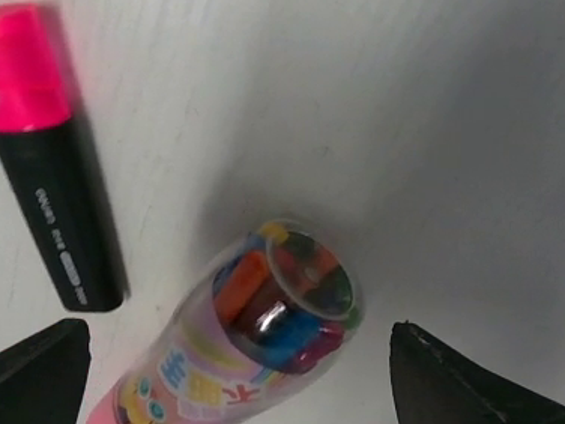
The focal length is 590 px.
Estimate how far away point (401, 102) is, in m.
0.17
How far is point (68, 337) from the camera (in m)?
0.14
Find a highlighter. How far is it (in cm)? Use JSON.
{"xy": [3, 42], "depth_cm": 16.0}
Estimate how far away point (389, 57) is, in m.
0.16
